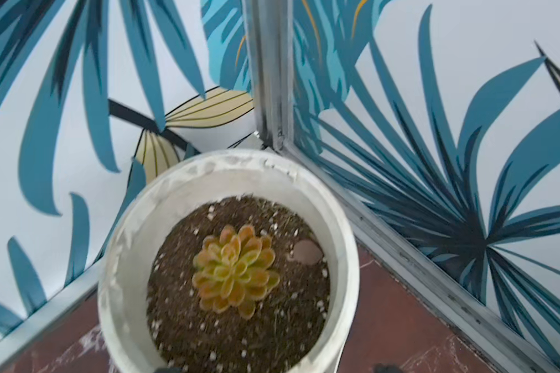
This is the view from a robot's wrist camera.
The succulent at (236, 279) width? About 65 millimetres.
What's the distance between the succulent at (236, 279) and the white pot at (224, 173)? About 77 millimetres.
